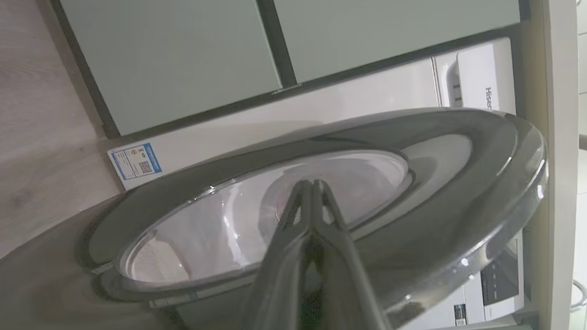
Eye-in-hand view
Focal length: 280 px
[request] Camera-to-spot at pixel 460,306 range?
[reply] 0.615 m
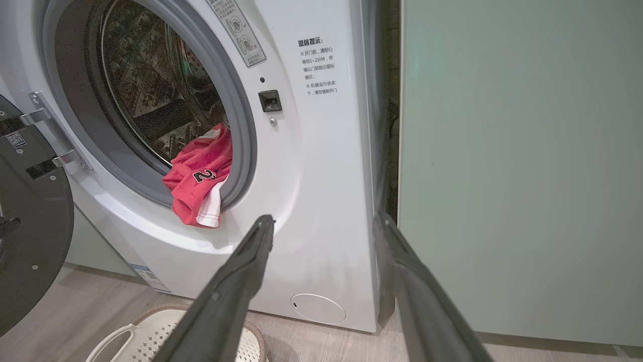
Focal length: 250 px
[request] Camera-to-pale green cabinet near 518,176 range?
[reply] 0.239 m
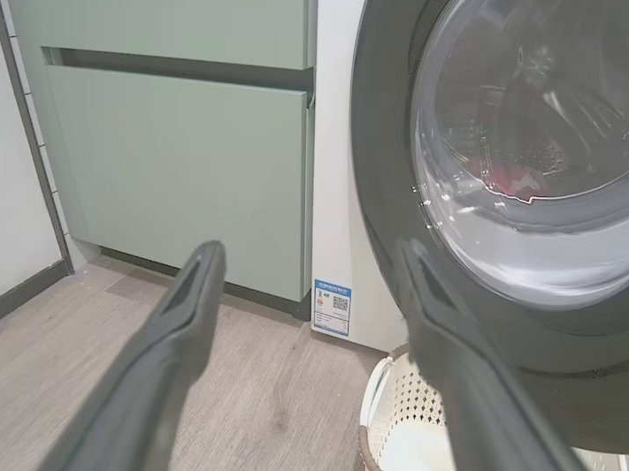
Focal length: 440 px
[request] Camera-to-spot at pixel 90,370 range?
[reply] 0.815 m
